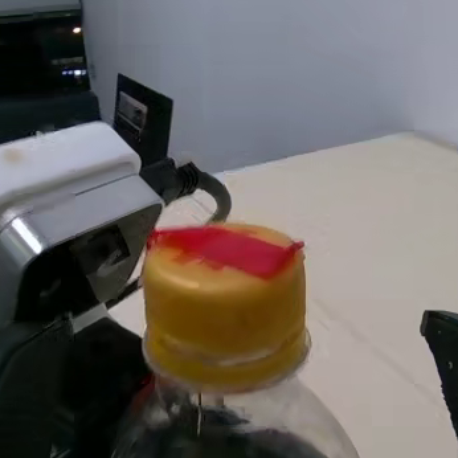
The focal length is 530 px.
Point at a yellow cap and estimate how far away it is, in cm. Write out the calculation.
Position in the image: (224, 314)
Edges: (223, 225), (227, 391)
Size in pixels = sqrt((227 - 223)^2 + (391 - 225)^2) = 166 px
Physical size ≈ 2.7 cm
Depth = focal length * physical size / size in pixels = 530 * 2.7 / 166 = 8.6 cm
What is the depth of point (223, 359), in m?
0.084
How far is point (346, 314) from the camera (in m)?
0.445
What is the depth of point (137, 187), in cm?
12.7
